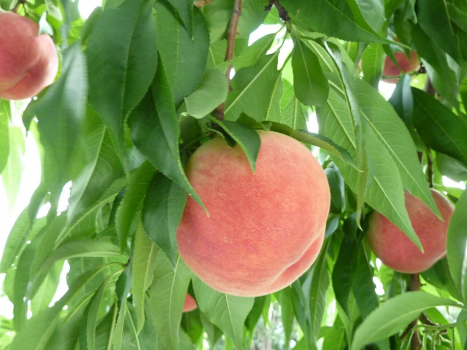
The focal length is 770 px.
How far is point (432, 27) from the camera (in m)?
0.59
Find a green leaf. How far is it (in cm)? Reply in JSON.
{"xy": [355, 121], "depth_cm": 47.0}
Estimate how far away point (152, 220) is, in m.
0.42
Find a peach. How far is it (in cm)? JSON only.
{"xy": [254, 215], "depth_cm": 42.4}
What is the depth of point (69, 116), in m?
0.40
